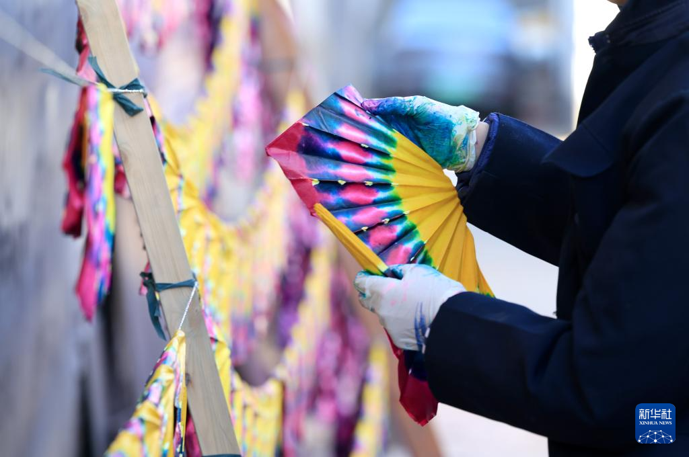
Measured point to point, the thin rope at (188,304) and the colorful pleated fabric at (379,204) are 0.3 meters apart.
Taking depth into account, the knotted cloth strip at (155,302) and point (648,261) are 0.6 meters apart.
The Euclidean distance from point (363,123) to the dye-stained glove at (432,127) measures 0.1 meters.
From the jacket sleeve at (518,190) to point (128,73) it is 0.5 meters.
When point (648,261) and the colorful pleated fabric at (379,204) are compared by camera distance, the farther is the colorful pleated fabric at (379,204).
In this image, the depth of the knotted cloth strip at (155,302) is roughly 1.4 meters.
